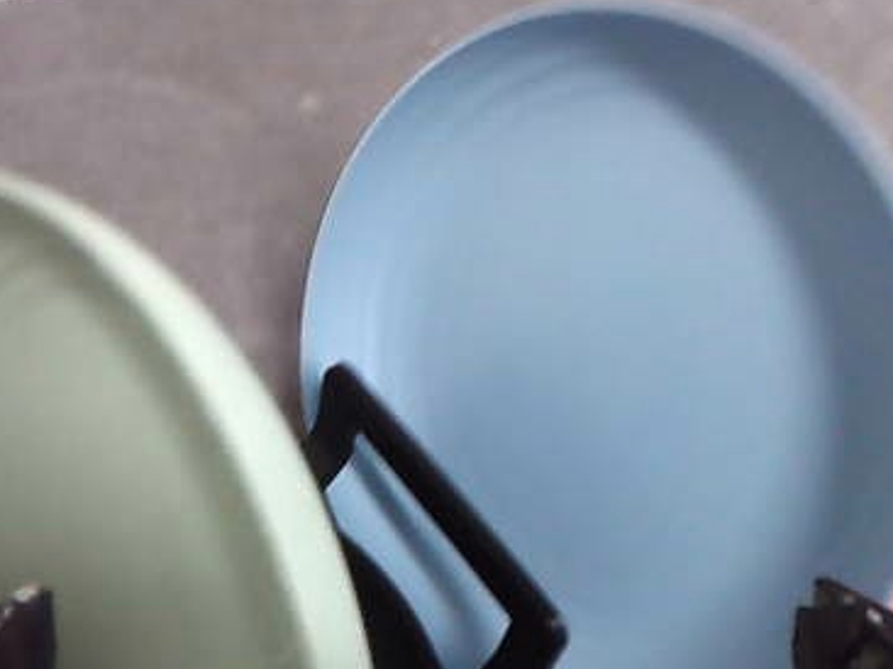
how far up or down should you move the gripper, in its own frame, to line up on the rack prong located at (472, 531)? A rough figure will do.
Down 3 inches
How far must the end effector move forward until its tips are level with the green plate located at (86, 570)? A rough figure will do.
3 inches
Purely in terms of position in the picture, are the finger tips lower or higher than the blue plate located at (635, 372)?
Lower
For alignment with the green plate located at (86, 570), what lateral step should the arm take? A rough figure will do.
Left 3 inches
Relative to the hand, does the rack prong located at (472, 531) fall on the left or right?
Right
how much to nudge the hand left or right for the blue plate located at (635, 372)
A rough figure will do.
Right 2 inches
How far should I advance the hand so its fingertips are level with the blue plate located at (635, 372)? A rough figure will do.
7 inches
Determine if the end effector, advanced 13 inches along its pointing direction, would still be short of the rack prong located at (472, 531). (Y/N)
N
